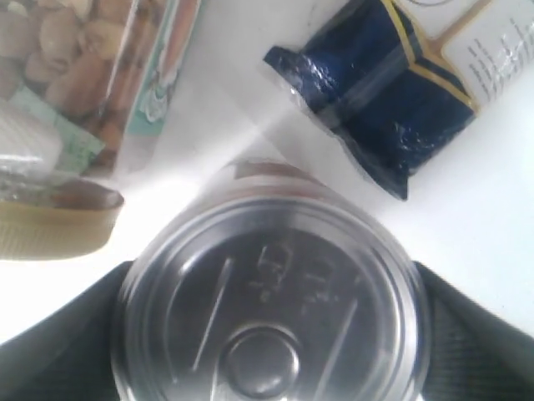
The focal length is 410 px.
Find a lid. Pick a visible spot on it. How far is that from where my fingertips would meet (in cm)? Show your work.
Where the fingertips would meet: pixel (271, 291), depth ≈ 12.0 cm
Lid: pixel (56, 216), depth ≈ 13.1 cm
Forward = object depth − fingertip depth = 13.1 − 12.0 = 1.1 cm
Right of the fingertips ≈ -6.8 cm
Down from the fingertips ≈ -2.1 cm
Distance = √(forward² + right² + down²) = √(1.1² + (-6.8)² + (-2.1)²) = 7.2 cm
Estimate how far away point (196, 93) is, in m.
0.209
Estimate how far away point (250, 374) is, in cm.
6.6
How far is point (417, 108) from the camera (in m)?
0.189
